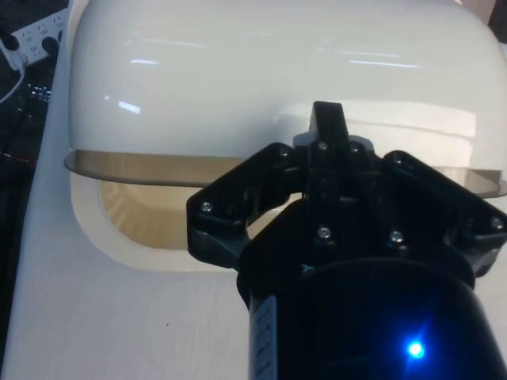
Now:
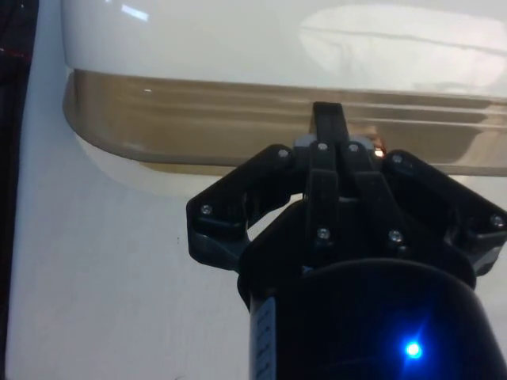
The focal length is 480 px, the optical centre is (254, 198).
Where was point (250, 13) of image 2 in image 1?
[222, 106]
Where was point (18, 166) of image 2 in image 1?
[18, 254]
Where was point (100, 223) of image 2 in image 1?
[91, 308]
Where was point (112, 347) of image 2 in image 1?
out of view
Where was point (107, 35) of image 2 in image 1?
[107, 124]
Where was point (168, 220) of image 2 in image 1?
[157, 304]
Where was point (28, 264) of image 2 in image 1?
[20, 351]
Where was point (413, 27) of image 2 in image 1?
[354, 116]
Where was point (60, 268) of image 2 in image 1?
[50, 356]
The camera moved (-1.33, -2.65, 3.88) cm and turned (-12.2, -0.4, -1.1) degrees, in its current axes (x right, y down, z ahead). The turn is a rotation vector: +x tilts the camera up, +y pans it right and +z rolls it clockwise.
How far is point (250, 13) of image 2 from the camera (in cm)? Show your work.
In image 1: (222, 106)
Lens distortion: small
Corrected for the turn = (222, 106) rotated by (12.2, 0.4, 1.1) degrees = (226, -7)
Parallax in x = 226 - 250 = -24 px
Pixels from centre = 226 - 254 = -28 px
Depth = (focal length * move right - pixels from centre * move ahead) / parallax = (480 * (-1.33) - (-28) * 3.88) / (-24) = (-638.4 - (-108.64)) / (-24) = -529.76 / (-24) = 22.1 cm
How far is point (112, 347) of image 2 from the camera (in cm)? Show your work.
In image 1: out of view, so can't triangulate
Depth by eye: about 63.3 cm
